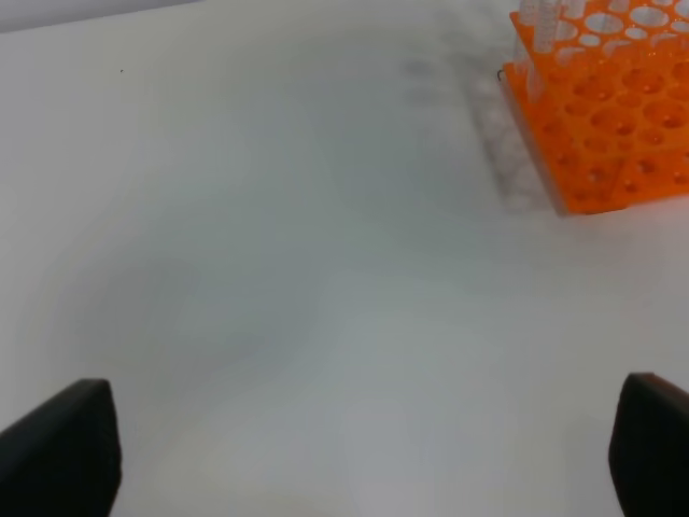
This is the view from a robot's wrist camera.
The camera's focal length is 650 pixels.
How far away from the viewer does point column 585, row 465 sit? Answer in a sentence.
Answer: Along the camera's viewing axis, point column 585, row 465 is 0.355 m out.
How far do you reckon the rack at column 615, row 117 is from point column 585, row 465? Answer in a sentence.
Answer: The Euclidean distance from the rack at column 615, row 117 to point column 585, row 465 measures 0.227 m.
If you measured straight from point column 300, row 424 to point column 144, row 452 with a ruler, what would you get? Answer in a sentence.
Answer: Measured point to point, point column 300, row 424 and point column 144, row 452 are 0.090 m apart.
What depth would a depth sensor at the camera report for point column 144, row 452? Answer in a sentence.
Answer: The distance from the camera to point column 144, row 452 comes out to 0.376 m.
